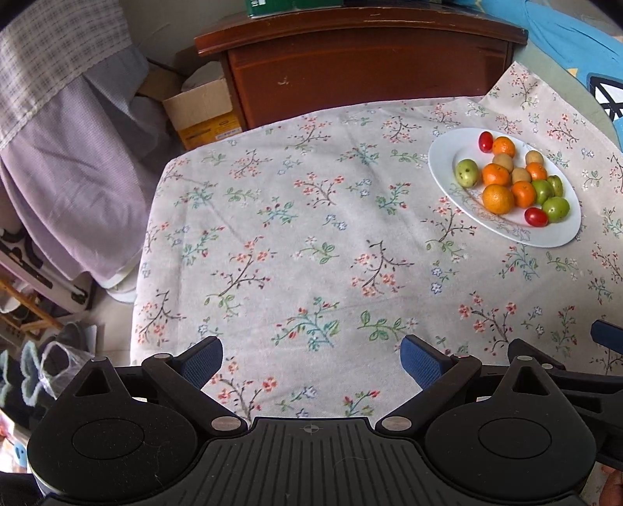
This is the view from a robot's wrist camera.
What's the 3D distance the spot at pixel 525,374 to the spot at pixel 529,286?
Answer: Roughly 19 cm.
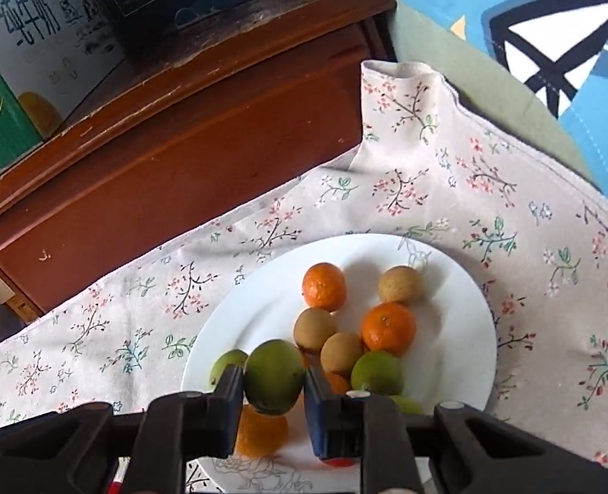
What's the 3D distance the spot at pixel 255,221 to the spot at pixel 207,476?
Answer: Roughly 24 cm.
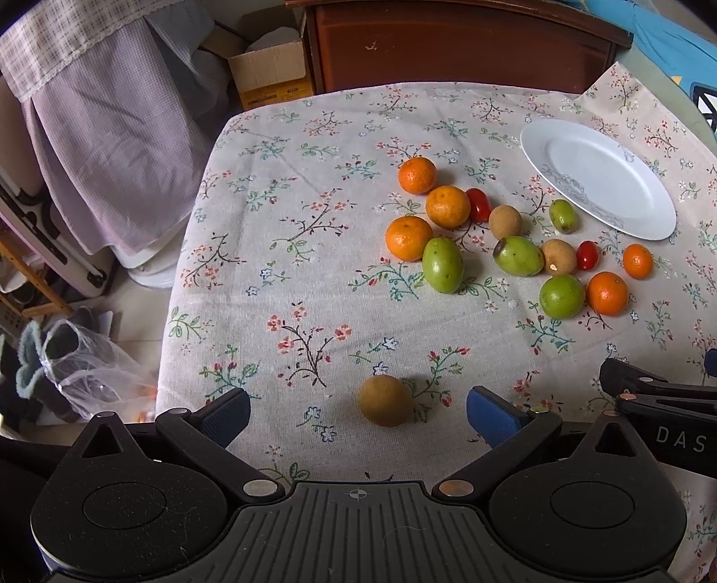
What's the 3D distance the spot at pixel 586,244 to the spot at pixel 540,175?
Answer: Roughly 9 cm.
